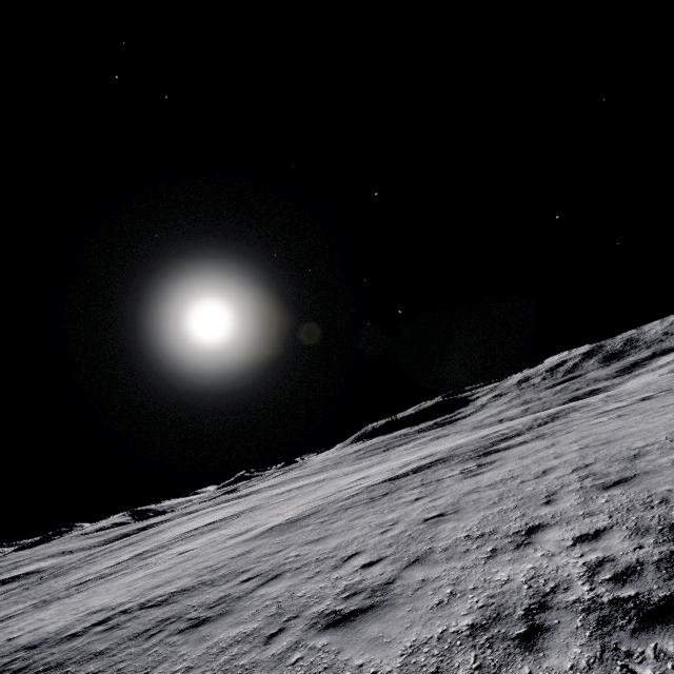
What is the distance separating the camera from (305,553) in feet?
31.7

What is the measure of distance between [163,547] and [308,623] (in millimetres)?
25974

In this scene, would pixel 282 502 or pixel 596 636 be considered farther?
pixel 282 502

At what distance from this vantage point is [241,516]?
1065 inches

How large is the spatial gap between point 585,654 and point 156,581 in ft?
51.1

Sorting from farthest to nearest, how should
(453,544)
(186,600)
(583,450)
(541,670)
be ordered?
(583,450), (186,600), (453,544), (541,670)

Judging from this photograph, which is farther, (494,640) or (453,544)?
(453,544)

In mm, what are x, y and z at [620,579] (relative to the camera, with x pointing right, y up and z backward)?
(3324, -2843, -3947)

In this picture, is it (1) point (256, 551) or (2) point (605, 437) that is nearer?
(2) point (605, 437)

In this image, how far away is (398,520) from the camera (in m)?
9.57

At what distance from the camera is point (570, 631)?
3479 millimetres

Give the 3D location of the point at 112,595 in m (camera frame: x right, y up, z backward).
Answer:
(-9.30, -10.69, -13.94)

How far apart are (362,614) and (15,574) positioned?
93.4m

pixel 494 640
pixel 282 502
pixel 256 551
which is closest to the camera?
pixel 494 640

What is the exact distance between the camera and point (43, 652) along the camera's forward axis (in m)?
9.45

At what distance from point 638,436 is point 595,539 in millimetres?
6527

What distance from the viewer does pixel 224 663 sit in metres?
5.33

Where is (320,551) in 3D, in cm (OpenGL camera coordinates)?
(-45, -594, -934)

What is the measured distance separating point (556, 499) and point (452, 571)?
3.03 m

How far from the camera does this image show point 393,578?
6.08 meters

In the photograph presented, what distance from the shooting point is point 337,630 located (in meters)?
5.07

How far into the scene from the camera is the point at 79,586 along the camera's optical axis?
2130 cm

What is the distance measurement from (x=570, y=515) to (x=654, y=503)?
123 cm
